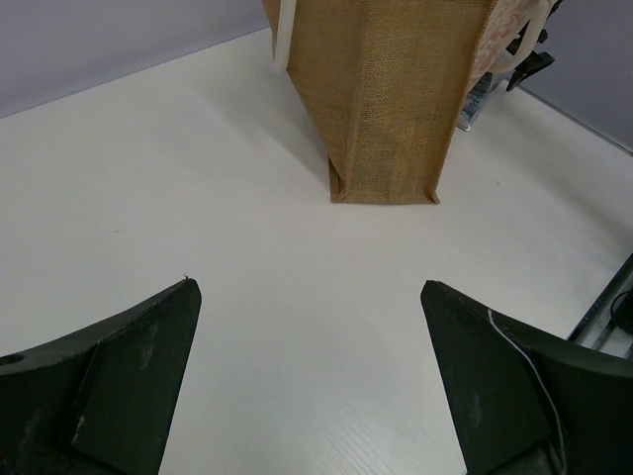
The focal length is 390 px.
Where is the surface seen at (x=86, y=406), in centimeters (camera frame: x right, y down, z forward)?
(-4.6, 3.3, 7.5)

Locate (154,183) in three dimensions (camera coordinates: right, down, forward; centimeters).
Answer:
(-20.8, -7.3, 49.0)

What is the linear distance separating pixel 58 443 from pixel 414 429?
0.35 metres

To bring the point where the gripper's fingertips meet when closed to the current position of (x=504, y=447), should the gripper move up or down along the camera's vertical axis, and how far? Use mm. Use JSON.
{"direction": "down", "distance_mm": 29}

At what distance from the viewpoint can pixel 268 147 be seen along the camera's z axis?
1.794ft

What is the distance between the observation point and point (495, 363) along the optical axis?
93 mm

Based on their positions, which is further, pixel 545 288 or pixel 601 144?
pixel 601 144

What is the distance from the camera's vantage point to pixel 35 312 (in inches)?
15.05

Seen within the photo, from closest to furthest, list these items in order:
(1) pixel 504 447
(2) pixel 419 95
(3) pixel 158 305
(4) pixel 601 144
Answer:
1. (1) pixel 504 447
2. (3) pixel 158 305
3. (2) pixel 419 95
4. (4) pixel 601 144

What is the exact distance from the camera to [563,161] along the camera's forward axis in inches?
23.46

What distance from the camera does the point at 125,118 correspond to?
1.809 feet

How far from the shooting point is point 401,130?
44.4cm

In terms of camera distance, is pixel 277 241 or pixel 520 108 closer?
pixel 277 241

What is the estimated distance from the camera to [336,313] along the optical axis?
0.42 metres

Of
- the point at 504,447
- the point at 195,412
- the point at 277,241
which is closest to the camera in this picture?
the point at 504,447

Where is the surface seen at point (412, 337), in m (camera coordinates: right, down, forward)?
(0.101, 0.103, 0.409)

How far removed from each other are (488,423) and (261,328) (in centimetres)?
32.1

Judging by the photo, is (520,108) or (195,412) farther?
(520,108)

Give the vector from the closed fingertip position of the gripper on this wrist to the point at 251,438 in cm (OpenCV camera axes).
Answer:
(-5.7, 15.6, 19.1)

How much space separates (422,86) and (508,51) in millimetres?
149

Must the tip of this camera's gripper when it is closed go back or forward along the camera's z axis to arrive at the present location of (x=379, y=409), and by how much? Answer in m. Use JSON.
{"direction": "forward", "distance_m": 0.216}

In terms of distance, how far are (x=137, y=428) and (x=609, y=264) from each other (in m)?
0.58

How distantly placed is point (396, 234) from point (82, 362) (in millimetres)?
436

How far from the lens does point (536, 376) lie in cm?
7.6

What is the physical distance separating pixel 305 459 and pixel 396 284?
0.20 metres

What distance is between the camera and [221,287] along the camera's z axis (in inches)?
16.49

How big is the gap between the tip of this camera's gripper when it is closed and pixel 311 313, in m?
0.27
